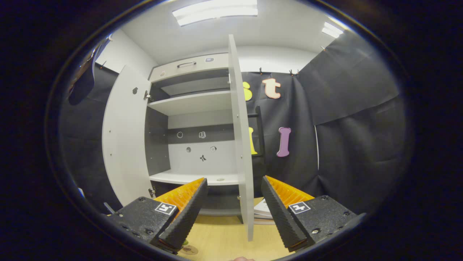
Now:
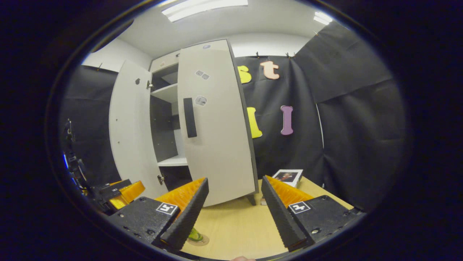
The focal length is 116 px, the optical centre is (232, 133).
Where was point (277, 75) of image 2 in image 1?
[278, 94]
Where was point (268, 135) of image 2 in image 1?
[264, 156]
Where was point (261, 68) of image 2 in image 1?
[263, 85]
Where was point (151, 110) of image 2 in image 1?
[146, 122]
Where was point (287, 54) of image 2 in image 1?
[290, 71]
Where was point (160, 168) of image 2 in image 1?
[151, 182]
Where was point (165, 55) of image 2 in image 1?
[167, 64]
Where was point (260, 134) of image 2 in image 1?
[257, 154]
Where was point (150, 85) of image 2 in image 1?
[148, 96]
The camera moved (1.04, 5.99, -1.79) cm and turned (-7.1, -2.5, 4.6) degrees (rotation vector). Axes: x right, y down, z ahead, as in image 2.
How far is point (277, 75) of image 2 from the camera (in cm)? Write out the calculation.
In image 1: (278, 94)
Lens distortion: too large to triangulate
Depth ≈ 95.6 cm
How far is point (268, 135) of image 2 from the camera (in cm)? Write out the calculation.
In image 1: (264, 156)
Lens distortion: small
Without the rotation = (264, 156) rotated by (7.1, 2.5, -4.6) degrees = (270, 139)
Disparity in y = 139 − 135 = 4 px, too small to triangulate
Depth ≈ 97.0 cm
